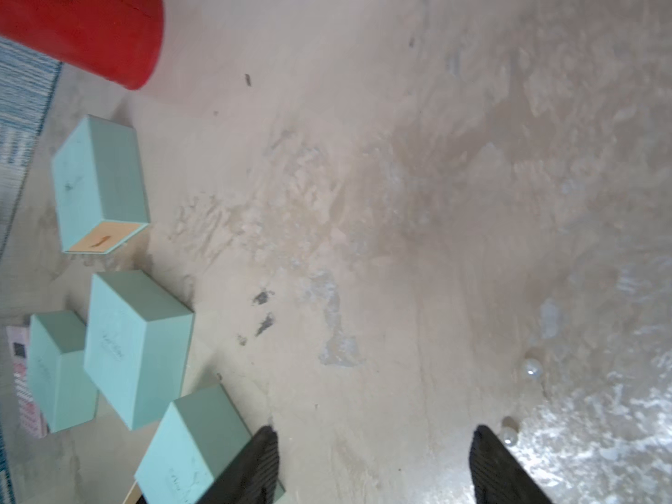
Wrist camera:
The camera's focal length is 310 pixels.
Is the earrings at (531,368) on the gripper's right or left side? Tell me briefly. Right, I think.
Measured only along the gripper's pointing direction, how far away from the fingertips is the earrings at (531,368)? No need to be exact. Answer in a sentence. That'd be 4 cm.
